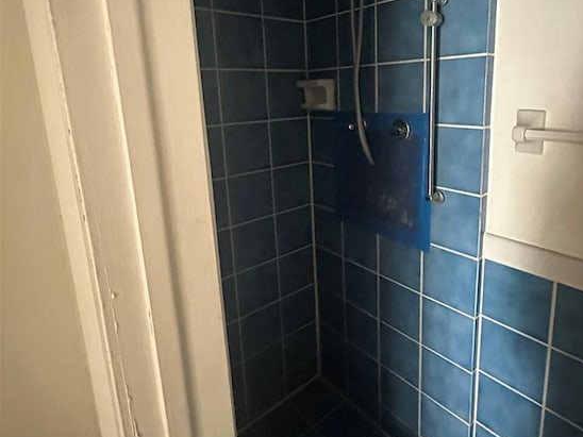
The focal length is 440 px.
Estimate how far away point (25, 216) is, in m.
0.534
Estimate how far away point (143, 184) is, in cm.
48.9
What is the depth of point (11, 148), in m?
0.519
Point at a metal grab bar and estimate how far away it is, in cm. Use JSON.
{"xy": [432, 87], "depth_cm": 105.8}
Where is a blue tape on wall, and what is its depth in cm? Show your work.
Pixel: (386, 178)
Edges: (368, 114), (404, 245)
Apparent span = sqrt((404 - 368)**2 + (245 - 114)**2) = 136 px
Physical span ~ 38.5 cm
Distance = focal length * physical span / apparent span = 440 * 38.5 / 136 = 124.6 cm
